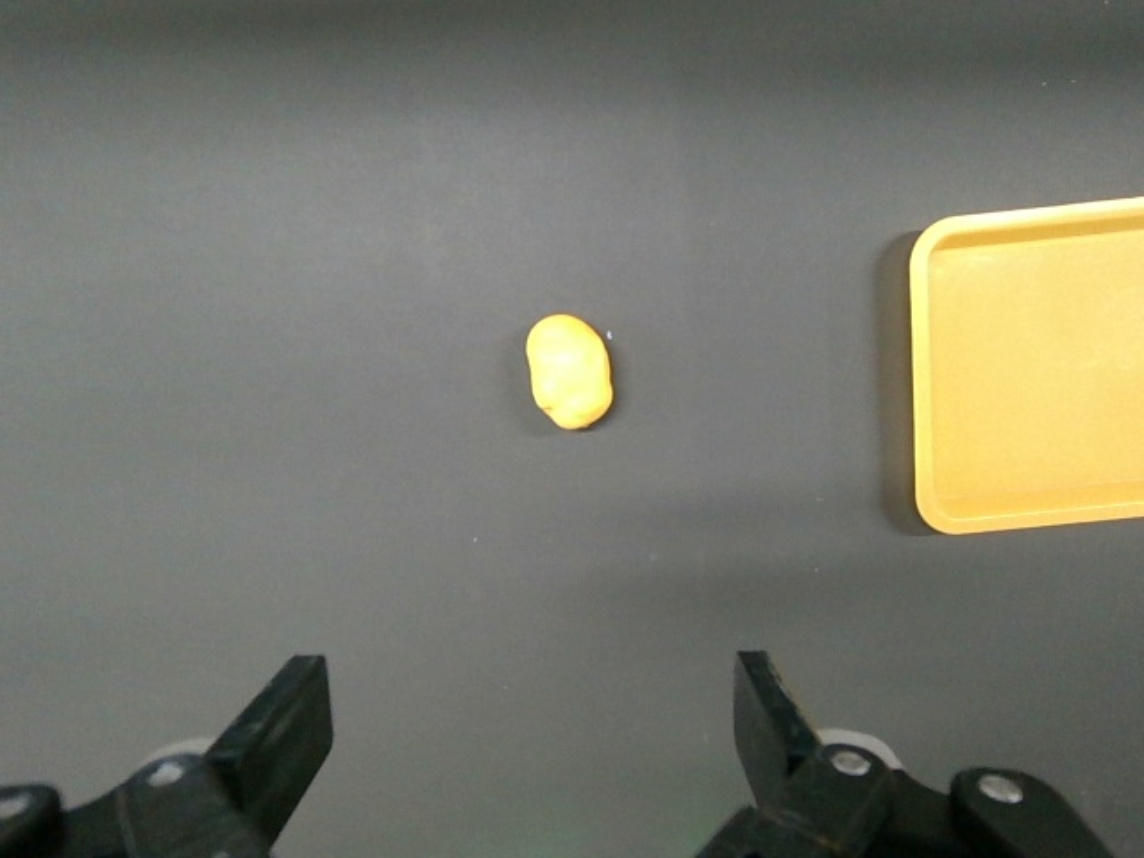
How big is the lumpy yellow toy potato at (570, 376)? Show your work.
Physical span ~ 9.3 cm
Opposite edges: (561, 315), (578, 428)
Apparent span = sqrt((578 - 561)**2 + (428 - 315)**2) = 114 px
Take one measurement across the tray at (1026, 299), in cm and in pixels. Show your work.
Physical span ~ 26.0 cm
Opposite edges: (1025, 209), (1034, 523)
Apparent span = sqrt((1034 - 1025)**2 + (523 - 209)**2) = 314 px
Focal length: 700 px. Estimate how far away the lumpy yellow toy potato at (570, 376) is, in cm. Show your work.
Depth = focal length * physical span / apparent span = 700 * 9.3 / 114 = 57.1 cm
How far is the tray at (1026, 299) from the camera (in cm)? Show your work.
Depth = focal length * physical span / apparent span = 700 * 26.0 / 314 = 58.0 cm
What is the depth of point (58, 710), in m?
0.66
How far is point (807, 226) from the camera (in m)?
0.58
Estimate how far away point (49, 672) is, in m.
0.65
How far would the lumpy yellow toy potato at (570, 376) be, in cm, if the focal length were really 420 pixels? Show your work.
Depth = focal length * physical span / apparent span = 420 * 9.3 / 114 = 34.3 cm
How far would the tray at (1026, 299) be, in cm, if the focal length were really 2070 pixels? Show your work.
Depth = focal length * physical span / apparent span = 2070 * 26.0 / 314 = 171.4 cm
